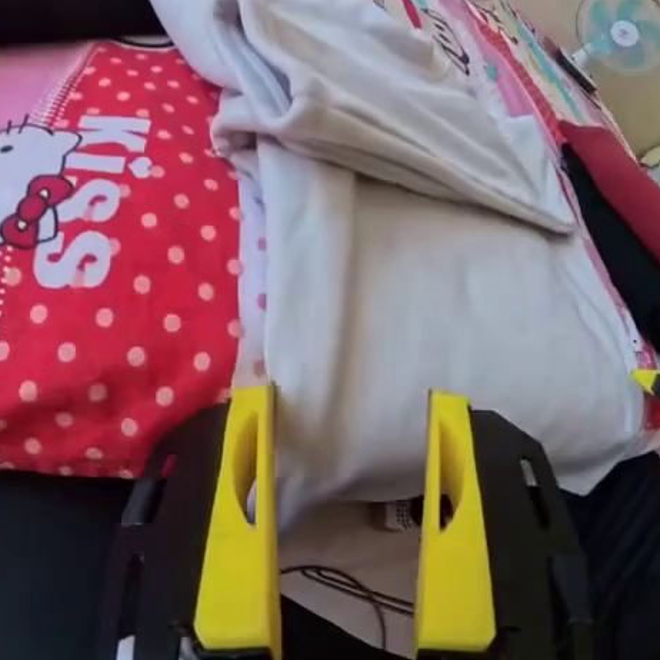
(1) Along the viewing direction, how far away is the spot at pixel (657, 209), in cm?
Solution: Approx. 45.3 cm.
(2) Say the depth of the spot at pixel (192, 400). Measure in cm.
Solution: Approx. 16.3 cm.
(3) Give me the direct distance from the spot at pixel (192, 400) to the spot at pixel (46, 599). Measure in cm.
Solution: Approx. 10.8 cm.
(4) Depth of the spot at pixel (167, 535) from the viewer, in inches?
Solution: Approx. 2.9 in.
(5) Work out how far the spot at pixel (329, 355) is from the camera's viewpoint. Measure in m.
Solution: Approx. 0.185 m.
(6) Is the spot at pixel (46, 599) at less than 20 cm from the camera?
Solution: Yes.
